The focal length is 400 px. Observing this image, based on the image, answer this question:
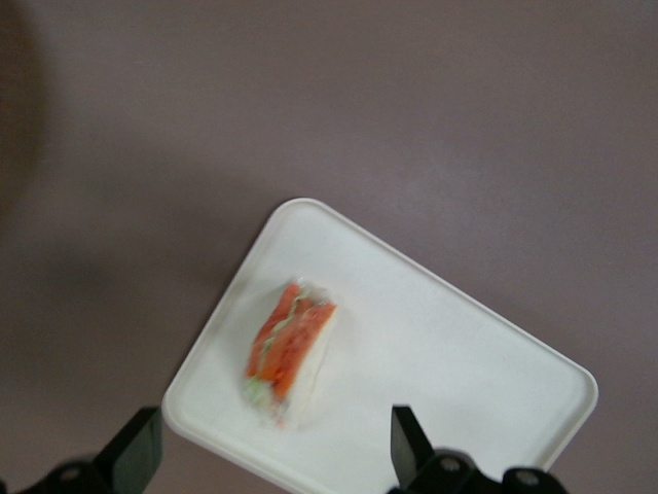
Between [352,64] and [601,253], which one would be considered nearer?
[352,64]

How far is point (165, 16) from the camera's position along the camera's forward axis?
342 millimetres

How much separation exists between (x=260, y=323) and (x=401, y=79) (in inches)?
10.27

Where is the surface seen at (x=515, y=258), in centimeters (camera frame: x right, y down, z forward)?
(17.8, 0.6, 38.6)

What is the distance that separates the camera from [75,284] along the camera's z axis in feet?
1.232

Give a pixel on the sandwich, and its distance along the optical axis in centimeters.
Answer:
[289,354], 31.0 centimeters

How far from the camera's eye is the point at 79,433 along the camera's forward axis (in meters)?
0.398

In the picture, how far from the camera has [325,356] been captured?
0.393 m

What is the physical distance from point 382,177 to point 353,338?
157 millimetres

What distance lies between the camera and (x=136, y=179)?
36.2 centimetres

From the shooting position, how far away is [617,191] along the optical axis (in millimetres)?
379

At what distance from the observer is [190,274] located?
37.8cm

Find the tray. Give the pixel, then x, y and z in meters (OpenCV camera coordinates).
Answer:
[463,360], at (0.132, 0.109, 0.399)

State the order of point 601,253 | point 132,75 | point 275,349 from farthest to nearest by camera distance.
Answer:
point 601,253, point 132,75, point 275,349

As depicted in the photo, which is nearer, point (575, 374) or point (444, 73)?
point (444, 73)

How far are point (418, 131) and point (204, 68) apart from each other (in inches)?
7.86

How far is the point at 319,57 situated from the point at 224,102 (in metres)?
0.093

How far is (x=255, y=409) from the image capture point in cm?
39.8

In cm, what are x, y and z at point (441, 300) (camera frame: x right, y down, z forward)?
(10.7, 4.7, 38.9)
